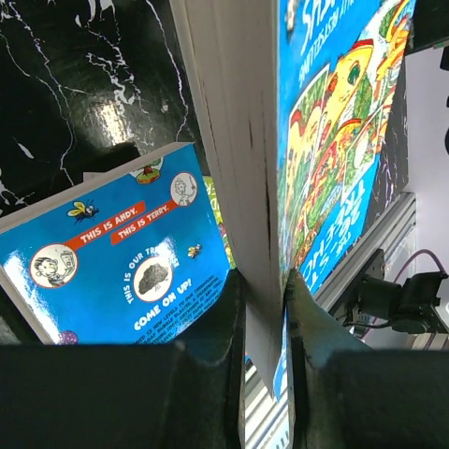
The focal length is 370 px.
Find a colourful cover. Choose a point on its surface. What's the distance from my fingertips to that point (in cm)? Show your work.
Where the fingertips would meet: pixel (271, 275), depth: about 14.9 cm
Colourful cover: pixel (123, 262), depth: about 21.5 cm
Forward = object depth - fingertip depth = 21.5 - 14.9 = 6.6 cm
Right of the fingertips: about -8.9 cm
Down from the fingertips: about 0.1 cm
Distance = sqrt(forward^2 + right^2 + down^2) = sqrt(6.6^2 + (-8.9)^2 + 0.1^2) = 11.1 cm
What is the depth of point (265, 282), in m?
0.119
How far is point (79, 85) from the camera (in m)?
0.225
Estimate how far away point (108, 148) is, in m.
0.246
